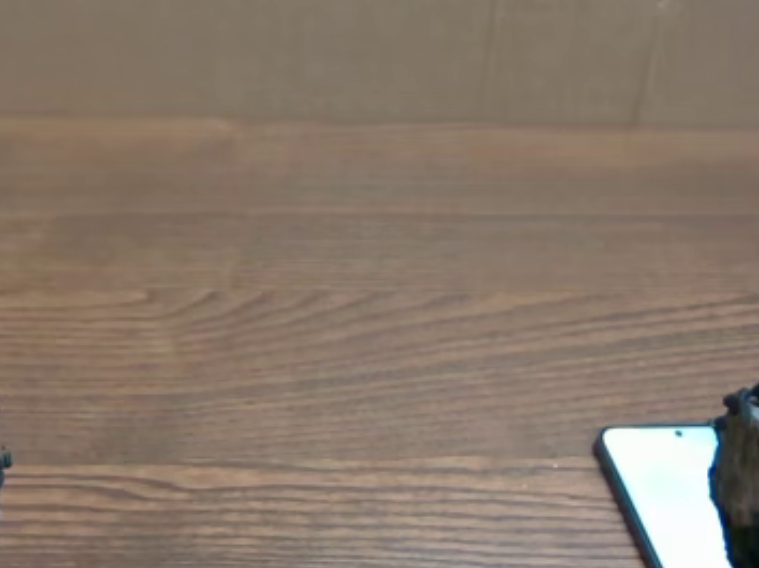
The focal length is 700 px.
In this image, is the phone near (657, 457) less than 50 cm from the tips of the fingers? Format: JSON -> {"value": true}
